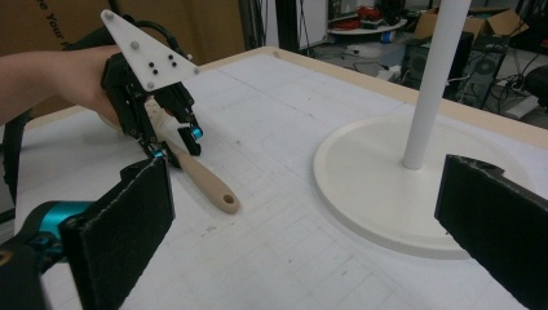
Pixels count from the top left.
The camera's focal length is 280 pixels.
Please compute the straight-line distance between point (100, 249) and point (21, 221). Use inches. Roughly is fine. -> The distance is about 14 in.
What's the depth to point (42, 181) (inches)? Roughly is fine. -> Roughly 14 in from the viewpoint.
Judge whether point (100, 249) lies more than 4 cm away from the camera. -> yes
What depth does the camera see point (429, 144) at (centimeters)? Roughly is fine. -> Its depth is about 32 cm.
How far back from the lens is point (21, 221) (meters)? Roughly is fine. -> Somewhere near 0.30 m.
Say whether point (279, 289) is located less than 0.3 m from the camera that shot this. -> yes
